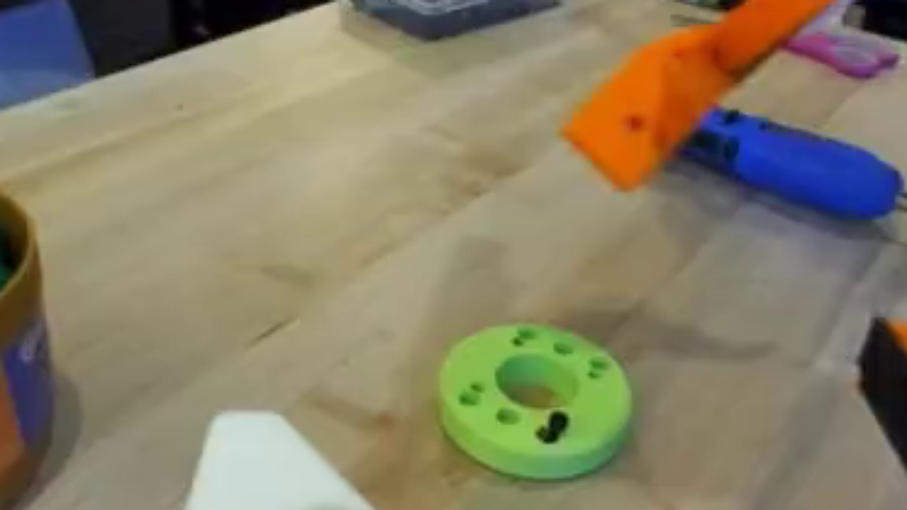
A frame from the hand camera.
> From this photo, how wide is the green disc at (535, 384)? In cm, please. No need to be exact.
9
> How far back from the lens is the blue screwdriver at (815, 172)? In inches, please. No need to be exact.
22
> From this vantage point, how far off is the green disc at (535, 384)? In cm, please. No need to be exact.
43
